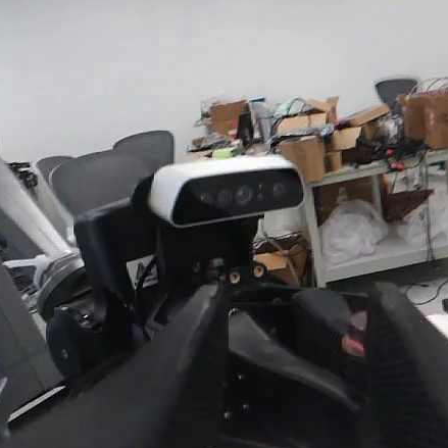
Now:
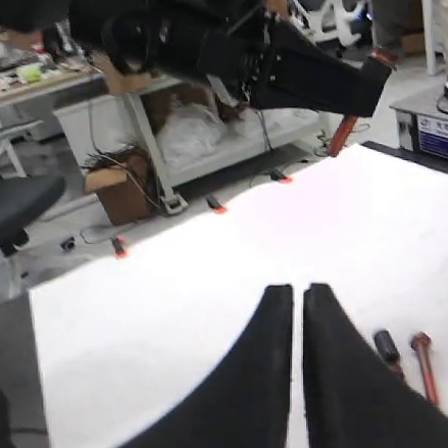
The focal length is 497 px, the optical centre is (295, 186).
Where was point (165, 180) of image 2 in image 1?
[321, 273]
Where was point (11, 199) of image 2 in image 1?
hidden
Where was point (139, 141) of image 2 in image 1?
[303, 231]
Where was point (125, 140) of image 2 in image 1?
[290, 228]
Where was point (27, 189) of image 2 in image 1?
hidden
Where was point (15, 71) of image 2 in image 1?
[211, 153]
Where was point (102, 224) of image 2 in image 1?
hidden
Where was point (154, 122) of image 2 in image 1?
[320, 214]
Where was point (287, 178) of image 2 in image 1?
out of view
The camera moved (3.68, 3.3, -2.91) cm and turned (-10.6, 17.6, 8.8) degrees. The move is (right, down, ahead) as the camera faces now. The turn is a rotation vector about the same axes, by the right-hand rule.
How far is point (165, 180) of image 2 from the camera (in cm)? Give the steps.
Match in image 1: (321, 273)
Lens distortion: small
With the camera's turn undone = (321, 273) rotated by (10.6, -17.6, -8.8) degrees = (173, 188)
Shift in x = 173 - 165 = 8 px, too small to triangulate
Depth: about 233.8 cm
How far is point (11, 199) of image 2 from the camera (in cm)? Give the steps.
Match in image 1: hidden, so can't triangulate
Depth: about 187.6 cm
